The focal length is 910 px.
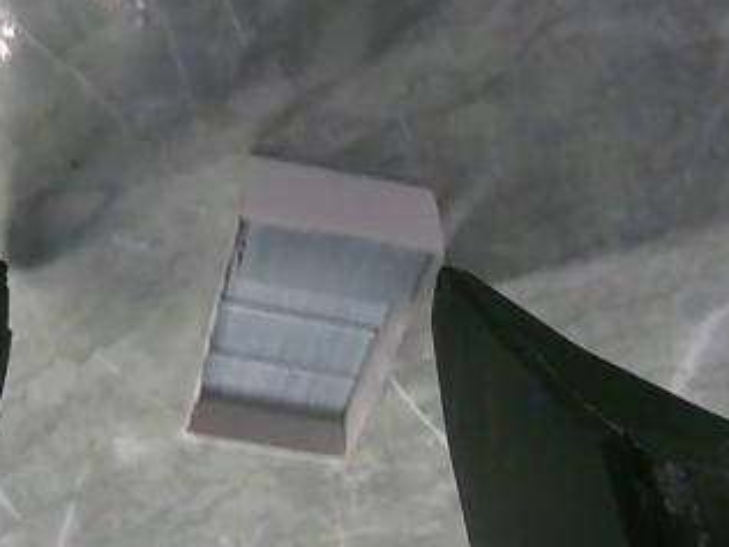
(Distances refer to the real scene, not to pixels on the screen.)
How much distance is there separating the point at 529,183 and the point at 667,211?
0.90 inches

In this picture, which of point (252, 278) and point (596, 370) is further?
point (252, 278)

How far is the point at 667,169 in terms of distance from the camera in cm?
14.2

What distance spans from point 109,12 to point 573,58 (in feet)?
0.210

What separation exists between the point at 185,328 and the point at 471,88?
0.226 ft

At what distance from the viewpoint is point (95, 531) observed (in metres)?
0.210

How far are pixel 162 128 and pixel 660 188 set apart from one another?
0.250 ft

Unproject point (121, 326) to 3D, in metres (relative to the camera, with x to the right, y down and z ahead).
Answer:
(-0.044, 0.010, 0.162)

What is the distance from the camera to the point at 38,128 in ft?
0.428

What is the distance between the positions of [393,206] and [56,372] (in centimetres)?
7.7

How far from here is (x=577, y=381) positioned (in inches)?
3.88

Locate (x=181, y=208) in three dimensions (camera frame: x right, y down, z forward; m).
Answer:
(-0.029, -0.010, 0.143)

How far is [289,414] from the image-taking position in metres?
0.165

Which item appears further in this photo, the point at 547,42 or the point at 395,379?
the point at 395,379

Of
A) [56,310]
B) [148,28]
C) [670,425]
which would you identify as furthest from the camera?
[56,310]

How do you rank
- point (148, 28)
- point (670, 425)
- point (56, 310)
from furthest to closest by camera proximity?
point (56, 310), point (148, 28), point (670, 425)

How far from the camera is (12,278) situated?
0.152 meters

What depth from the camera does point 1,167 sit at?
135 mm

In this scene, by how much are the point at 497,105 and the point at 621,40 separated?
0.061 feet

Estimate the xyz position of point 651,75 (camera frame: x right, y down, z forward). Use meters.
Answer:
(0.040, -0.028, 0.130)

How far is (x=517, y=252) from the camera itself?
0.500 ft

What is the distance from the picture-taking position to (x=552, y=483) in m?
0.093
